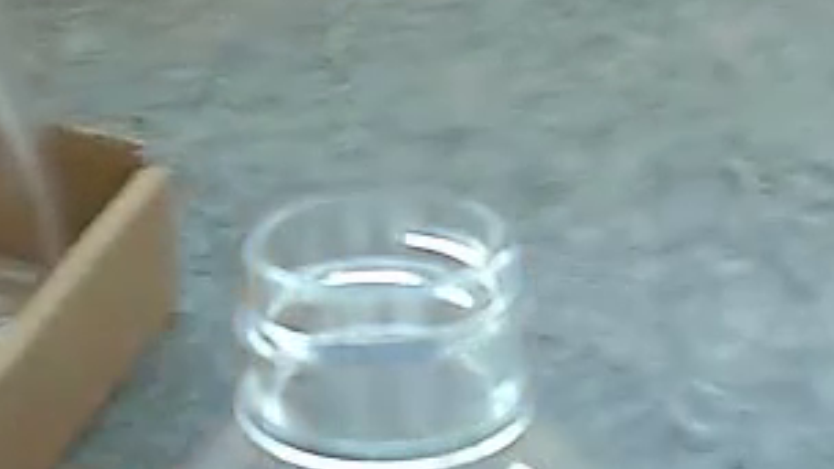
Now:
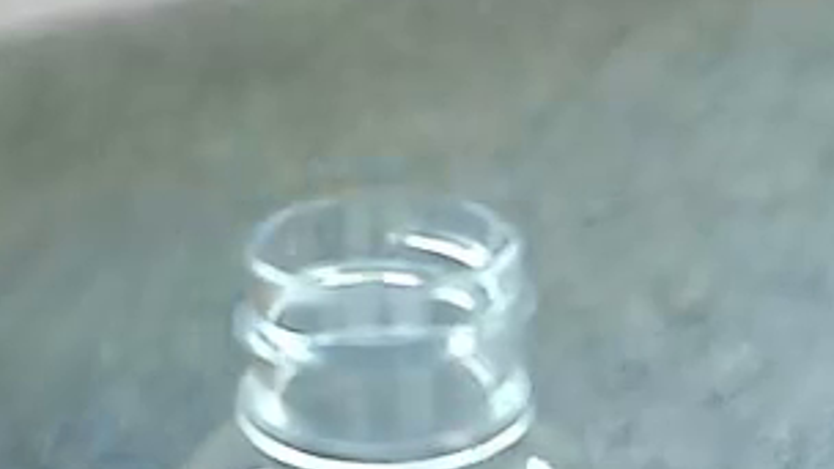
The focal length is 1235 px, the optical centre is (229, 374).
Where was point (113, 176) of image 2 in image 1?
out of view
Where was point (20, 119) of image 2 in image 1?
out of view
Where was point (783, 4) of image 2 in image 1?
out of view
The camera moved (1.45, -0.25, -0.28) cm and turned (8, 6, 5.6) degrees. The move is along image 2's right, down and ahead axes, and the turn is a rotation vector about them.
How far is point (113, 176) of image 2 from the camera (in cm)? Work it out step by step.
Match in image 1: out of view, so can't triangulate
Depth ≈ 38.5 cm
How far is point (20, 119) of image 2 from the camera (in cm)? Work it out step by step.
Match in image 1: out of view, so can't triangulate
Depth ≈ 41.5 cm
